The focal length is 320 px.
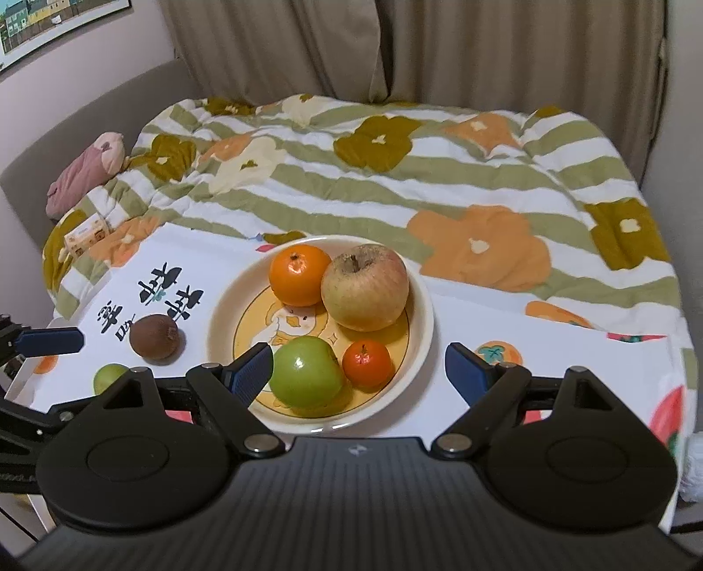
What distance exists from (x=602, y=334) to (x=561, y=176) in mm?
644

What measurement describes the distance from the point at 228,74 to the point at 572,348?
1.715 m

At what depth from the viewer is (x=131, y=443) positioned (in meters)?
0.047

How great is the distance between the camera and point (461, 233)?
0.608 metres

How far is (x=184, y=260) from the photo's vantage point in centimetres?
39.8

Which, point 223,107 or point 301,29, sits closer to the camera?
point 301,29

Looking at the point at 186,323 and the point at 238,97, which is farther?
the point at 238,97

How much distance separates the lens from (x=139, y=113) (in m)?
1.102

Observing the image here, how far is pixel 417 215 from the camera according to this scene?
660 millimetres

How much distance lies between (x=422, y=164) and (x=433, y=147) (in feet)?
0.194

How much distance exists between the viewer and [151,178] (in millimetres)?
936

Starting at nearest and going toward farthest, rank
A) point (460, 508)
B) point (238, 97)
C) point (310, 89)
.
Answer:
point (460, 508)
point (310, 89)
point (238, 97)

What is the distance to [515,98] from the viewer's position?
974 millimetres

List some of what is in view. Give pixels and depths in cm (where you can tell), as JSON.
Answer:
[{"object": "plate", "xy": [419, 346], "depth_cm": 23.8}, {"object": "lime", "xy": [108, 378]}]

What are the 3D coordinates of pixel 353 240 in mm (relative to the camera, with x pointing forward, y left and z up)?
(324, 2, 30)

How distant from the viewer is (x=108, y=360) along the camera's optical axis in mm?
295

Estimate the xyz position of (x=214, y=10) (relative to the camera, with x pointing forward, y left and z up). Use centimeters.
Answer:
(104.6, 65.5, 120.2)

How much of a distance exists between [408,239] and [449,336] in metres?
0.355
